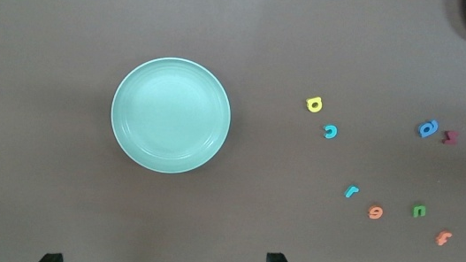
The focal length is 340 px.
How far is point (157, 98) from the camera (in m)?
0.584
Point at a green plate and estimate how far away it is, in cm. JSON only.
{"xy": [171, 114], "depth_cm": 59.2}
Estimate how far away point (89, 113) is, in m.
0.590
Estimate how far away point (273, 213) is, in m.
0.659
